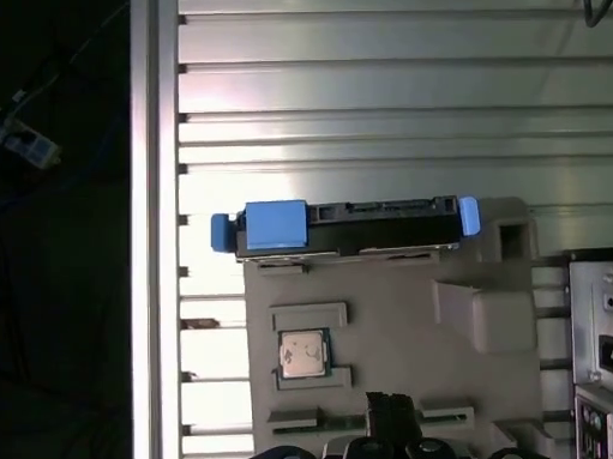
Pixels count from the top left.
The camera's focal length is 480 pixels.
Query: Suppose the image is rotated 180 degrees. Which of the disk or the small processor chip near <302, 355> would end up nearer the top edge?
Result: The small processor chip.
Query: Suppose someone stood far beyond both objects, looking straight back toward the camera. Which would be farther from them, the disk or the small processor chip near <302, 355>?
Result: The disk.
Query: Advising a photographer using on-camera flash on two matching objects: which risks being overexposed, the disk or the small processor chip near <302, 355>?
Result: The disk.
